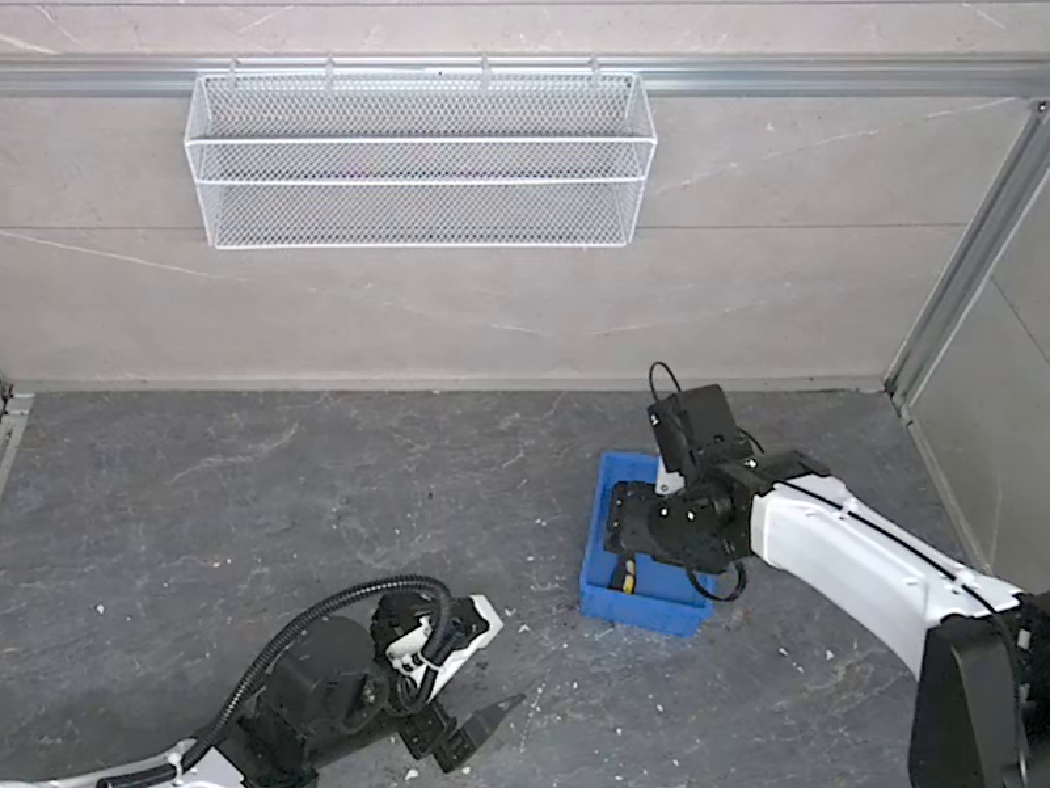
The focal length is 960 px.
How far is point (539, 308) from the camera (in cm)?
118.6
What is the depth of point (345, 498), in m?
1.12
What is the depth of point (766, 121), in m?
1.00
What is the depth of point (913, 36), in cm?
92.9
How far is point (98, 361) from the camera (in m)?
1.24
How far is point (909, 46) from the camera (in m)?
0.94
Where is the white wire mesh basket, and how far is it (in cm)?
(268, 177), 95.9 cm
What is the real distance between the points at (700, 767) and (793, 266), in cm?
59.7
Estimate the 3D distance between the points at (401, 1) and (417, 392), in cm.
47.2
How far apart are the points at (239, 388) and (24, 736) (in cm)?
50.4
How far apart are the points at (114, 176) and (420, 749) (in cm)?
68.7
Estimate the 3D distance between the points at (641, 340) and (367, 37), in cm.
51.1
